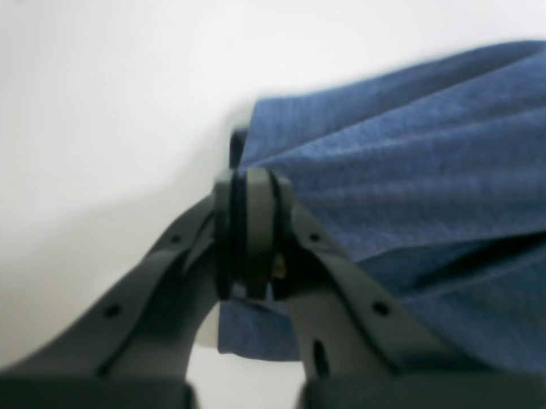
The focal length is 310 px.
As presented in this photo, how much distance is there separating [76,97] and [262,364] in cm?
23.0

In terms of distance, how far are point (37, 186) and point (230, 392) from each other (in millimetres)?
209

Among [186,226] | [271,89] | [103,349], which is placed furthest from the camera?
[271,89]

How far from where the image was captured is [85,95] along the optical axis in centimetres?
21.8

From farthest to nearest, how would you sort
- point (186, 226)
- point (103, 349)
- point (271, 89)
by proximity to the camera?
point (271, 89), point (186, 226), point (103, 349)

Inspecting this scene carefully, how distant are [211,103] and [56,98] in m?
0.129

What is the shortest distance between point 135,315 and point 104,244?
0.183 meters

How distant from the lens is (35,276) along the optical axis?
228 mm

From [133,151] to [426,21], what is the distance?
0.194 meters

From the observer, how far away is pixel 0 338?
0.774 ft

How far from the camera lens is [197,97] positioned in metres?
0.200

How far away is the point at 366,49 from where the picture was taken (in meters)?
0.181

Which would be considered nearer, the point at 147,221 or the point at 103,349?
the point at 103,349

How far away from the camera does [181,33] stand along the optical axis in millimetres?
202

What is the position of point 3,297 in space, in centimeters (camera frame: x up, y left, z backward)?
(-7.7, 22.2, -23.5)

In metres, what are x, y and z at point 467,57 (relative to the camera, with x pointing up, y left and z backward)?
(0.079, -0.103, -0.173)

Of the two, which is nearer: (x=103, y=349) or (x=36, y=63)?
(x=103, y=349)

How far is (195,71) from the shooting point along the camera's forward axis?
20.0 centimetres

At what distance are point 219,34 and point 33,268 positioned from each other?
0.225 m

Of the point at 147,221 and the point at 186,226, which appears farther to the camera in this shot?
the point at 147,221

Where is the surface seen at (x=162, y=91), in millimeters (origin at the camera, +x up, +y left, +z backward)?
(77, 75, -205)

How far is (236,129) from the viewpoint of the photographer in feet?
0.641

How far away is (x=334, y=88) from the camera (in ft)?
0.603
